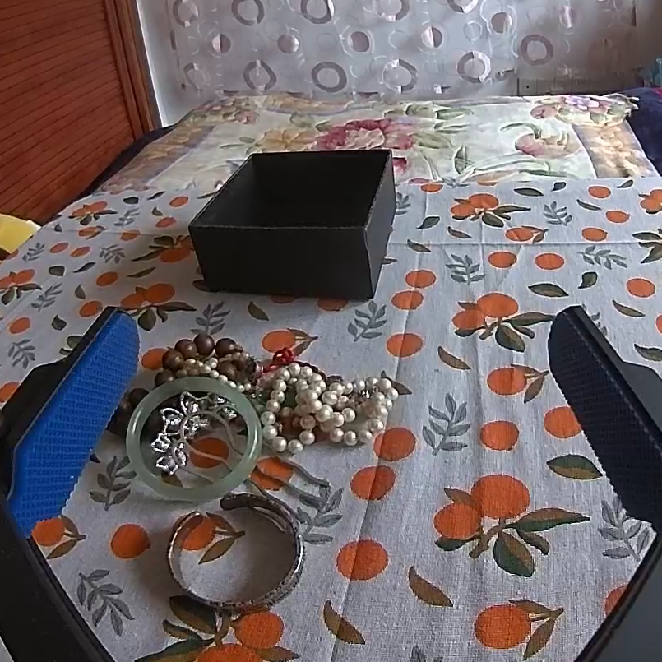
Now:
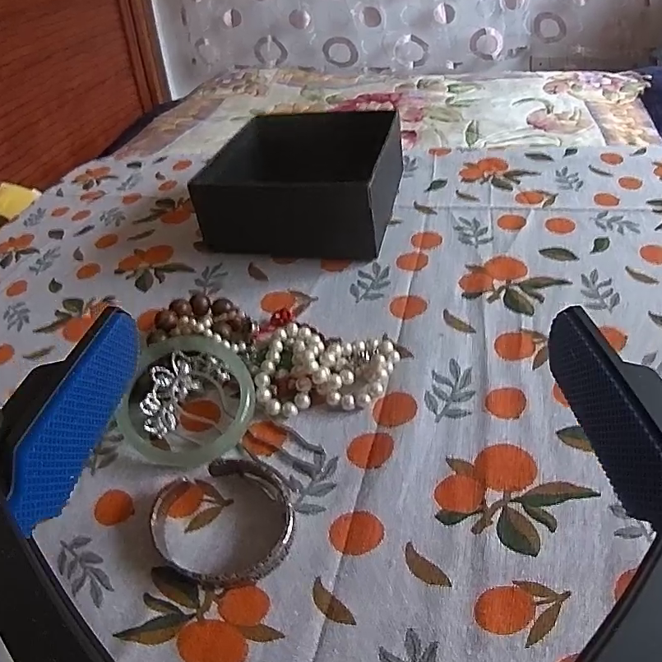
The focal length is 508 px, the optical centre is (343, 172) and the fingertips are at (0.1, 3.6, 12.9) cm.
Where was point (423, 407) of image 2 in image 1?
[422, 441]
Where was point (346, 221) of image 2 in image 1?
[343, 261]
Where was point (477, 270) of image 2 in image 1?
[470, 307]
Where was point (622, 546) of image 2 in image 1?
[610, 565]
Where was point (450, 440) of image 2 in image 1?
[447, 471]
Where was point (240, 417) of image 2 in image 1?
[248, 453]
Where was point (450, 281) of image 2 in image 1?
[444, 319]
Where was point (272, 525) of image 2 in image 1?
[283, 555]
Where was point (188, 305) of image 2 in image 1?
[193, 346]
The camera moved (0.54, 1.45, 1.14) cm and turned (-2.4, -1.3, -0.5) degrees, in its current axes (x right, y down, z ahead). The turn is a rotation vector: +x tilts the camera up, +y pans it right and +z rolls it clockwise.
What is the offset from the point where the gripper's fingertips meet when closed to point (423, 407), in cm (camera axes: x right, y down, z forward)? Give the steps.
Match in image 1: (422, 441)
Lens distortion: too large to triangulate
Estimated depth ≈ 21.9 cm
Right of the camera ≈ 3.8 cm
Down from the camera ≈ 11.1 cm
From the fingertips = (right, down, depth) - fingertips = (3.8, 11.1, 21.9) - (0.1, 3.6, 12.9) = (3.7, 7.5, 9.0) cm
If I closed now, would that point be between the fingertips? no
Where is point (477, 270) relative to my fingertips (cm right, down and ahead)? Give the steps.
Match in image 1: (470, 307)
Lens distortion: too large to triangulate
Estimated depth ≈ 30.4 cm
Right of the camera ≈ 8.3 cm
Down from the camera ≈ 6.1 cm
From the fingertips = (right, down, depth) - fingertips = (8.3, 6.1, 30.4) - (0.1, 3.6, 12.9) = (8.2, 2.5, 17.5) cm
If I closed now, would that point be between the fingertips? no
